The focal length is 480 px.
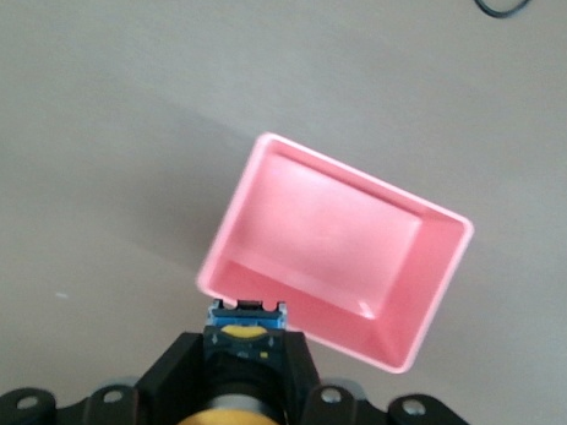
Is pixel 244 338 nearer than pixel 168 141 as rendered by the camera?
Yes

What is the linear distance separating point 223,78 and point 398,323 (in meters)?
0.220

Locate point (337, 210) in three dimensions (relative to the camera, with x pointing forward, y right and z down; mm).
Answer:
(366, 41, -2)

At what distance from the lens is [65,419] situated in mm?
106

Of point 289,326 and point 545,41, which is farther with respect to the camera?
point 545,41

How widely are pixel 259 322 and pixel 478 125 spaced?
0.271 metres

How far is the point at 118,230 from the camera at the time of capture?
0.364m

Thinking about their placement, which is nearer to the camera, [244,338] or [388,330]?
[244,338]

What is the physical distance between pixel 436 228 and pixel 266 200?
0.126 m

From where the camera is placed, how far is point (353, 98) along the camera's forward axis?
1.169ft

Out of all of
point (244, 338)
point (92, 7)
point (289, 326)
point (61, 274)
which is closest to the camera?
point (244, 338)

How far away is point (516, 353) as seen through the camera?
0.382m

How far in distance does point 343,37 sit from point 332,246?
159 millimetres

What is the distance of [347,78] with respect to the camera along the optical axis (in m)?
0.354

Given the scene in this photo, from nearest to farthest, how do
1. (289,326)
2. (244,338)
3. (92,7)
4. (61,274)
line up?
(244,338), (289,326), (92,7), (61,274)

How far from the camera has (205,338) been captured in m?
0.150

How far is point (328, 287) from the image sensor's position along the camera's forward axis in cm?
37.3

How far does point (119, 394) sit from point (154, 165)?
0.868ft

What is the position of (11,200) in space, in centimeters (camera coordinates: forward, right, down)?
(35.9, -21.0, -0.9)

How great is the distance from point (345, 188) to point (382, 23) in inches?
4.99

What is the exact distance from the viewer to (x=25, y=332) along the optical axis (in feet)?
1.218

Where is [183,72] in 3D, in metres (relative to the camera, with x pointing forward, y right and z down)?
(0.351, -0.076, -0.105)

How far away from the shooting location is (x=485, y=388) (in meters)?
0.385
